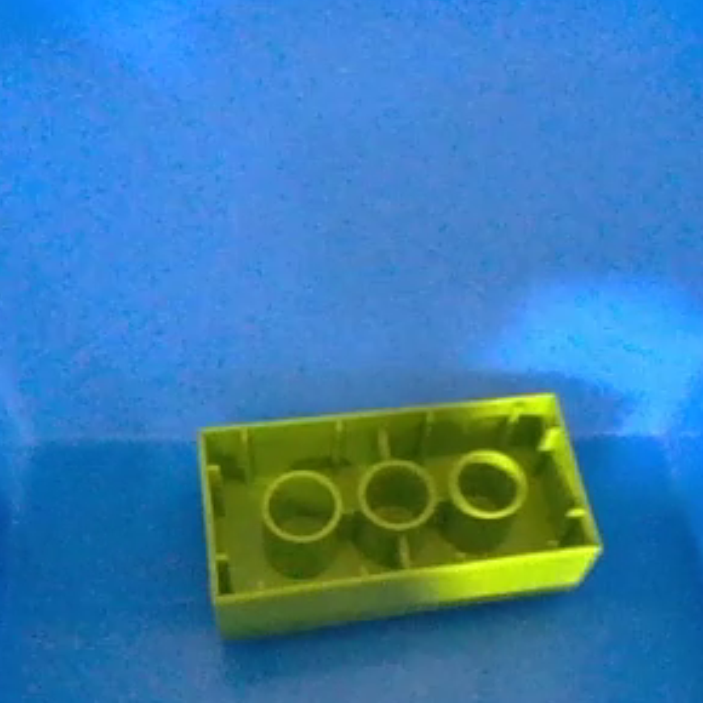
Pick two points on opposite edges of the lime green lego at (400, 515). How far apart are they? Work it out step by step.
Actual size: about 3.4 cm
Opposite edges: (389, 409), (410, 609)
Size in pixels = sqrt((410 - 389)^2 + (609 - 409)^2) = 201 px
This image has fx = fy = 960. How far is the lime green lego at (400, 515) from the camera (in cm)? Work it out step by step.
Distance = focal length * actual size / size in pixels = 960 * 3.4 / 201 = 16.2 cm
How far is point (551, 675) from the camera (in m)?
0.168
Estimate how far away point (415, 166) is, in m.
0.130
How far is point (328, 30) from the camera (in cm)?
11.2
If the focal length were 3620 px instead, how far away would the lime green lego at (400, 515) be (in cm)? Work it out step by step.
Distance = focal length * actual size / size in pixels = 3620 * 3.4 / 201 = 61.2 cm
